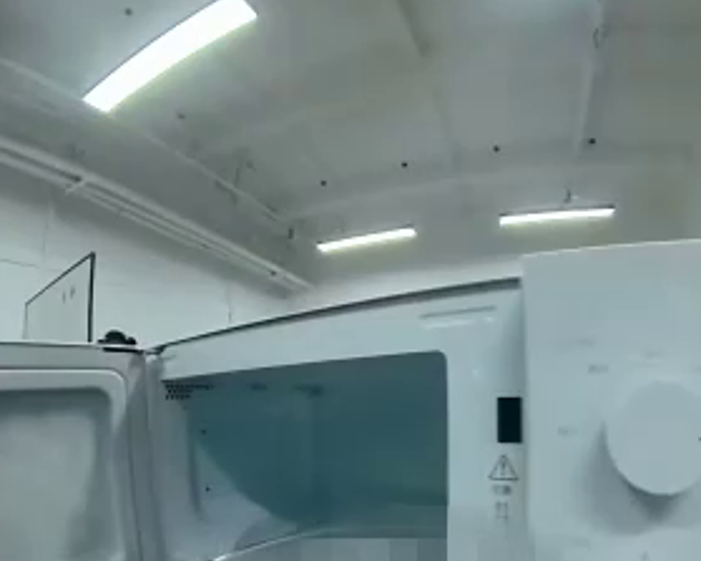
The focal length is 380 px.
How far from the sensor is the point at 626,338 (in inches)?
4.80

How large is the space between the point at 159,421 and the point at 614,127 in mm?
4903

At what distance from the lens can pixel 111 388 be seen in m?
0.302

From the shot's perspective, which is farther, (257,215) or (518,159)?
(257,215)

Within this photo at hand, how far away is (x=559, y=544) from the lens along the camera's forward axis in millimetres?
110

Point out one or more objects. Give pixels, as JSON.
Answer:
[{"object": "microwave", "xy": [423, 441]}]

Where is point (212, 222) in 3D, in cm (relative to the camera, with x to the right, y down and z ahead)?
(-159.3, -72.6, 448.9)

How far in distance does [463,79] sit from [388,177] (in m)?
1.728

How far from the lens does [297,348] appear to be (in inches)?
9.73

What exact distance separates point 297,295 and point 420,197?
2400mm

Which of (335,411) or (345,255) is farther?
(345,255)

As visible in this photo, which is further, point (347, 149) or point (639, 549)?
point (347, 149)

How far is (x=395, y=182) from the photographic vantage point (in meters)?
5.192

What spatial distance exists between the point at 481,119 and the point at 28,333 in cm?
448.2

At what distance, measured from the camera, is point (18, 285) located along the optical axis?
262.9cm

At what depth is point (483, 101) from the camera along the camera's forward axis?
12.517 feet

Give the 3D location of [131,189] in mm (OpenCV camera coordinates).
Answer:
(-2075, -981, 3561)

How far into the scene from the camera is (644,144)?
3.850 m
